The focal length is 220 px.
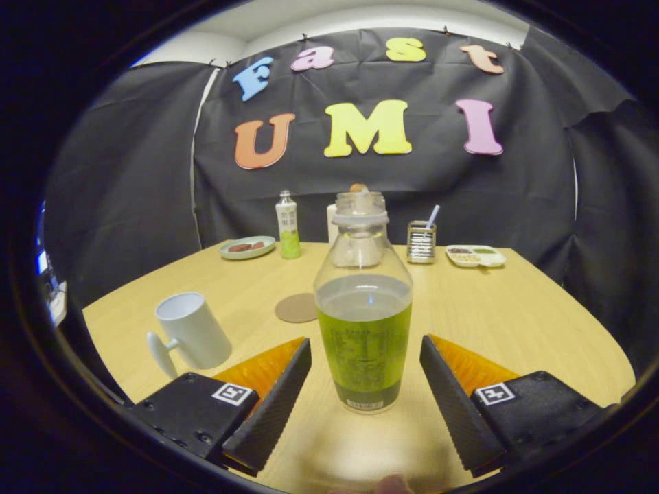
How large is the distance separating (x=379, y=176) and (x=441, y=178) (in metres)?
0.221

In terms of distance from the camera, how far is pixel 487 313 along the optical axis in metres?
0.263

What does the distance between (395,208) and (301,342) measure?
2.263 ft

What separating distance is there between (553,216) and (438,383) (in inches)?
34.67

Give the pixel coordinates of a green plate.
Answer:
(246, 248)

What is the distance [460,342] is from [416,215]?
587mm

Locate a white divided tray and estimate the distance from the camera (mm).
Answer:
(476, 256), 463 mm

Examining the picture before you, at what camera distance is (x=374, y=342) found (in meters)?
0.108

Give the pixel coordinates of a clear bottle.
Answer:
(363, 322)

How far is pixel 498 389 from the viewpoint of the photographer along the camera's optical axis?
5.0 cm

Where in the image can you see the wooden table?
(526, 322)

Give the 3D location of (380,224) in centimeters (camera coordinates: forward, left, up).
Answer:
(11.7, -2.7, 1.4)

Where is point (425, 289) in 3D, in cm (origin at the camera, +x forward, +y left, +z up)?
(38.0, -17.9, -9.2)

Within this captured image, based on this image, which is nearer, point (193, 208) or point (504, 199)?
point (504, 199)

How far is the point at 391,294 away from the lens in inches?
4.24

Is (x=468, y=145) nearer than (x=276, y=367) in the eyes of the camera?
No

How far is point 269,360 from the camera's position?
11.0 cm

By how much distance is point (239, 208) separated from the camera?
0.944m

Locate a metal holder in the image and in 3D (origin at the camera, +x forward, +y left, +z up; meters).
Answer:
[421,241], at (0.511, -0.223, 0.017)

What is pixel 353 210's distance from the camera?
0.118 metres

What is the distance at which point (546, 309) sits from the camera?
0.711ft

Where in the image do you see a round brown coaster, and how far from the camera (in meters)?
[297, 307], 0.362 meters

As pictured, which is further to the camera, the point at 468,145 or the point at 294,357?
the point at 468,145
